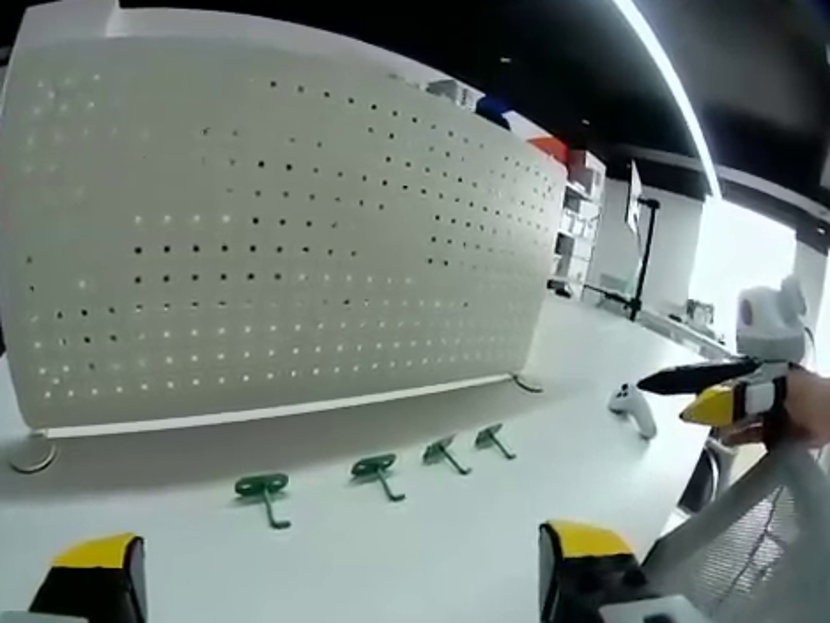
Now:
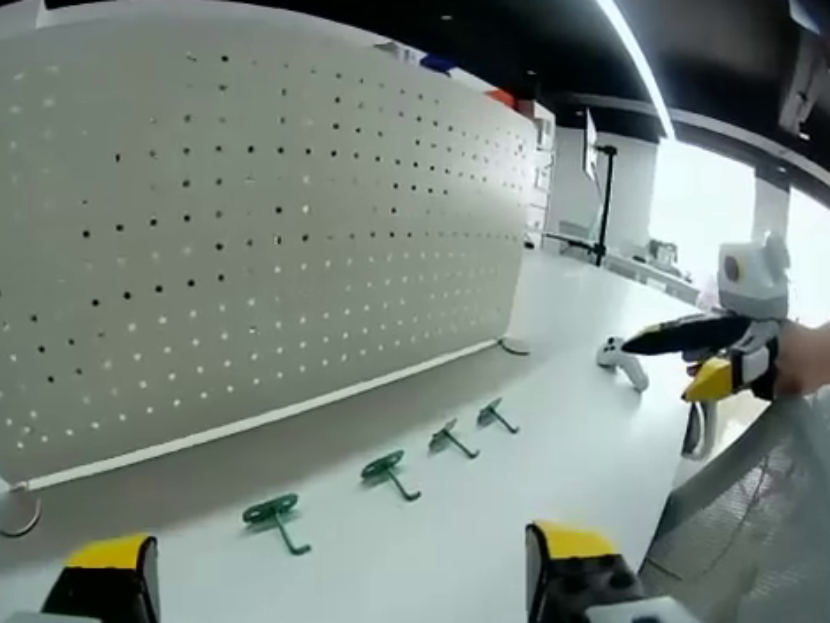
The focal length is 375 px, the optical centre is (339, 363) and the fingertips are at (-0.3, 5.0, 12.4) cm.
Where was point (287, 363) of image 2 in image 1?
[301, 364]
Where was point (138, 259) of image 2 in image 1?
[180, 250]
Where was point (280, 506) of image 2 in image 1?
[270, 483]
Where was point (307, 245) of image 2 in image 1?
[334, 259]
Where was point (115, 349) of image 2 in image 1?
[149, 325]
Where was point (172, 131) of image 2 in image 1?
[224, 143]
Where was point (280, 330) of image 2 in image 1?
[298, 332]
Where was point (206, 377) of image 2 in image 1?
[225, 364]
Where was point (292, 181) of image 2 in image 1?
[328, 201]
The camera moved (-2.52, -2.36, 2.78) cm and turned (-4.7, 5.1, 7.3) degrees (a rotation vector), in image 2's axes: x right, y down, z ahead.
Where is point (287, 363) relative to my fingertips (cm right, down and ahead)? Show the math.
In image 1: (301, 364)
Lens distortion: small
Without the rotation = (301, 364) rotated by (4.7, -5.1, -7.3) degrees = (265, 340)
Parallax in y = 340 - 363 = -23 px
Pixels from centre = 340 - 363 = -23 px
Depth = (focal length * move down - pixels from centre * move ahead) / parallax = (375 * (-2.36) - (-23) * 2.78) / (-23) = (-885 - (-63.94)) / (-23) = -821.06 / (-23) = 35.7 cm
Right of the camera = (x - centre x) * depth / focal length = (287 - 339) * 35.7 / 375 = -5.0 cm
Down from the camera = (y - centre y) * depth / focal length = (363 - 363) * 35.7 / 375 = 0.0 cm
From the fingertips = (right, down, depth) - fingertips = (-5.0, 0.0, 35.7) - (-0.3, 5.0, 12.4) = (-4.7, -5.0, 23.3) cm
If I closed now, would that point be between the fingertips? no
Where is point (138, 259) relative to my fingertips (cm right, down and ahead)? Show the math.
In image 1: (180, 250)
Lens distortion: too large to triangulate
Depth by eye ≈ 24.1 cm
Right of the camera ≈ -14.8 cm
Down from the camera ≈ -7.7 cm
From the fingertips = (right, down, depth) - fingertips = (-14.8, -7.7, 24.1) - (-0.3, 5.0, 12.4) = (-14.5, -12.7, 11.7) cm
If I closed now, would that point be between the fingertips? no
